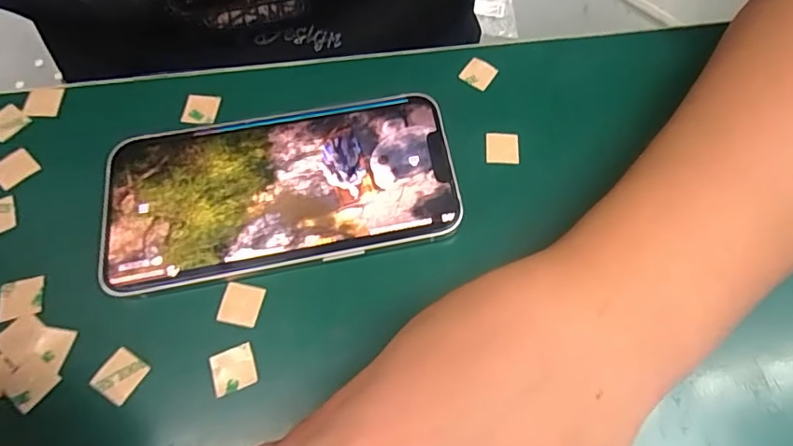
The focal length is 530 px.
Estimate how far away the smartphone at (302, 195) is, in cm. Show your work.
Edge pixels: (103, 223), (452, 161)
Real size across the line of sight ≈ 15.4 cm
Size in pixels = √((452 - 103)² + (223 - 161)²) = 354 px
Distance = focal length · real size / size in pixels = 530 · 15.4 / 354 = 23.1 cm
